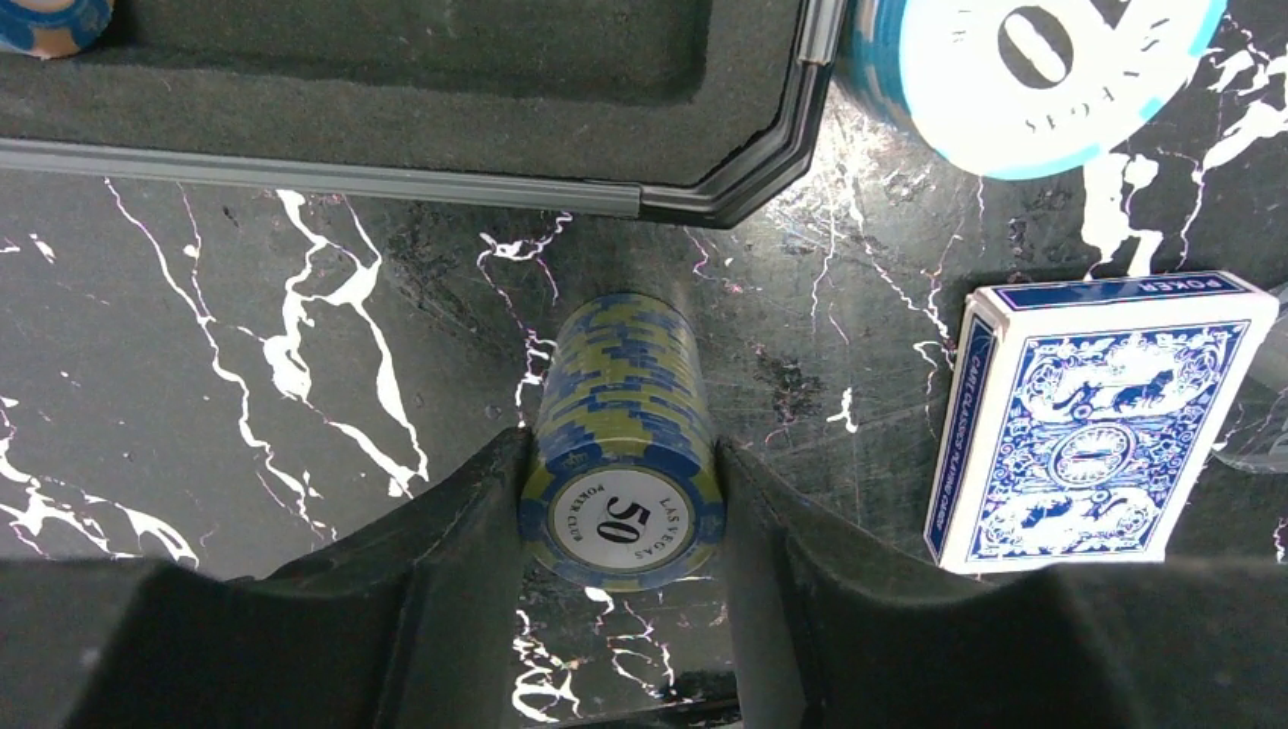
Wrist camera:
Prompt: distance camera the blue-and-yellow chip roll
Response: roughly 117 mm

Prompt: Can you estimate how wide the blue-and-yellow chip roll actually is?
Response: roughly 36 mm

